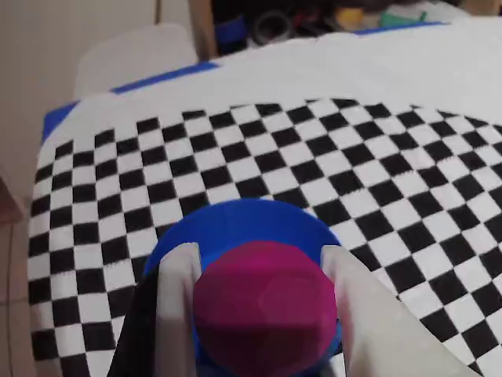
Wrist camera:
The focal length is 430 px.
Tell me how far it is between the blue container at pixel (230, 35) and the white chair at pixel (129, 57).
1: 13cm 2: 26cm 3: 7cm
2
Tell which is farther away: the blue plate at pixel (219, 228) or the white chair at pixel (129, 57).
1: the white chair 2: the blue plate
1
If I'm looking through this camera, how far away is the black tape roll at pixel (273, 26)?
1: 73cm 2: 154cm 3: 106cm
3
